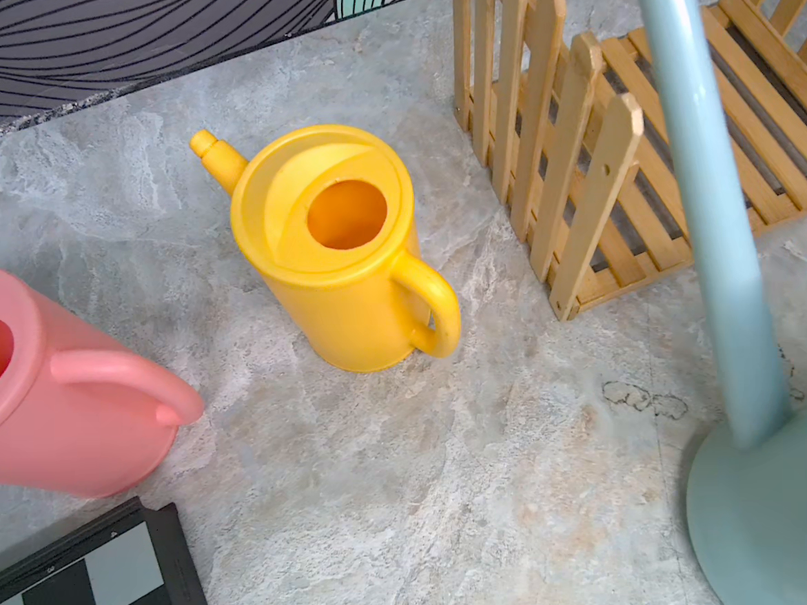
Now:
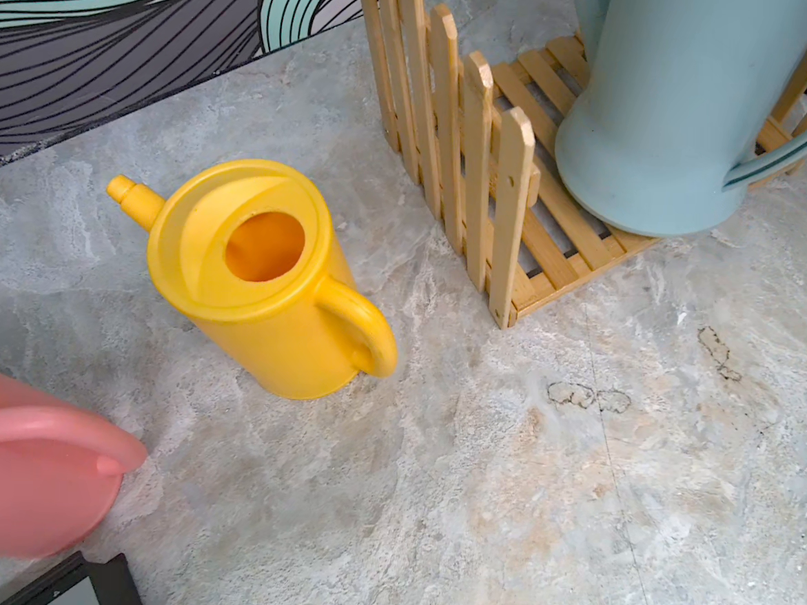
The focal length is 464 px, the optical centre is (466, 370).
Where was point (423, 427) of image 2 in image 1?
[474, 412]
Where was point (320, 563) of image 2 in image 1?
[364, 535]
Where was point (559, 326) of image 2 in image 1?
[619, 324]
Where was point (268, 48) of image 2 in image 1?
[341, 14]
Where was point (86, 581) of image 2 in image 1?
[142, 526]
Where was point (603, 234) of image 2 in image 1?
[674, 234]
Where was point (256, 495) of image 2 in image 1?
[305, 460]
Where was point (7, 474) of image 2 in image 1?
[79, 414]
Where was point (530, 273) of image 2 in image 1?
[596, 267]
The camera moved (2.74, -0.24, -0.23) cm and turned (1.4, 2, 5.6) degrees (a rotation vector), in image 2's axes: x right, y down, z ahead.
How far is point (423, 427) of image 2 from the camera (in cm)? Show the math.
In image 1: (474, 412)
Lens distortion: small
With the camera's turn undone = (474, 412) rotated by (-1.4, -2, -5.6) degrees = (462, 423)
Shift in x = 462 - 423 = 39 px
Pixels from centre = 462 - 466 = -4 px
Depth = (focal length · move right - pixels from centre · move ahead) / shift = (464 · 2.74 - (-4) · (-0.23)) / 39 = (1271.36 - 0.92) / 39 = 1270.44 / 39 = 32.6 cm
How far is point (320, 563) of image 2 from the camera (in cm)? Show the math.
In image 1: (364, 535)
Lens distortion: small, but non-square pixels can throw off triangulation
Estimated depth ≈ 29.4 cm
